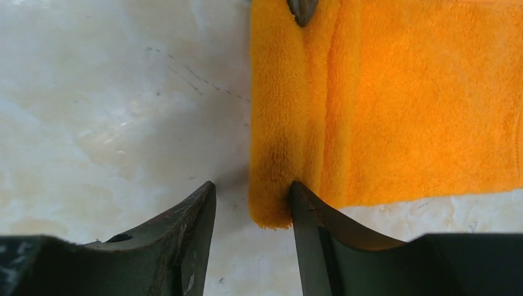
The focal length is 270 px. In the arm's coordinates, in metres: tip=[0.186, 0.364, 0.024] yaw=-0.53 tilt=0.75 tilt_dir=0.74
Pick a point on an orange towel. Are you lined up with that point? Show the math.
Orange towel: at (387, 86)
Spot straight below the gripper: (254, 186)
Offset right in the image ≈ 0.076 m
Offset up in the image ≈ 0.056 m
Image right, in the arm's axes = (cos(yaw), sin(yaw)) = (cos(-0.53), sin(-0.53)) = (0.863, -0.506)
Image up, in the arm's axes = (-sin(yaw), cos(yaw)) = (0.506, 0.863)
Move = offset right * image right + offset up * image up = 0.076 * (0.863, -0.506) + 0.056 * (0.506, 0.863) = (0.094, 0.010) m
New position = tip + move = (0.186, 0.364) + (0.094, 0.010) = (0.280, 0.374) m
Distance to move = sqrt(0.094^2 + 0.010^2) = 0.095 m
Lined up (within 0.02 m)? 0.095 >= 0.02, so no
